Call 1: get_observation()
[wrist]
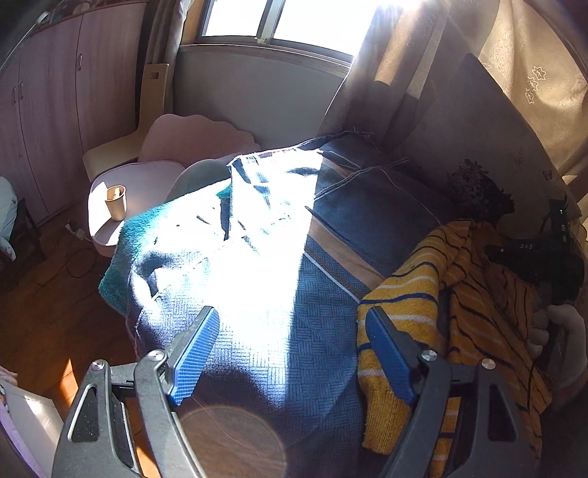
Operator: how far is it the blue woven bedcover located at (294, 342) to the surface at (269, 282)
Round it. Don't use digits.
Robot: five centimetres
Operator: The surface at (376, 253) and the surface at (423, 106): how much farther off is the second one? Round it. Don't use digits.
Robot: twelve centimetres
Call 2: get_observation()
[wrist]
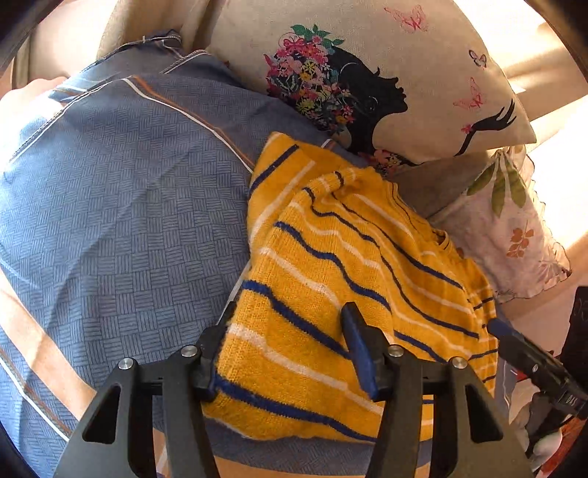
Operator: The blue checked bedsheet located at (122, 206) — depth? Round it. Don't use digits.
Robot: eleven centimetres
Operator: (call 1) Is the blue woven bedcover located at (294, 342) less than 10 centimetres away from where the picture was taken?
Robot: no
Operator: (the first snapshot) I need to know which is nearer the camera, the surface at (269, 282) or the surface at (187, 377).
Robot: the surface at (187, 377)
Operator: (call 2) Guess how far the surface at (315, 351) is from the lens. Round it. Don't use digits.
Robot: ten centimetres
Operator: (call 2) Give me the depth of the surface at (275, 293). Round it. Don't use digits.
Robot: ten centimetres
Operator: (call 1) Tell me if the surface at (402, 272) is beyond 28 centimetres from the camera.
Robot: no
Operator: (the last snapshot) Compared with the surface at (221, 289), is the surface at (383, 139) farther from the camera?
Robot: yes
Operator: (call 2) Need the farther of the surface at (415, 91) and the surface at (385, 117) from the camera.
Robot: the surface at (385, 117)
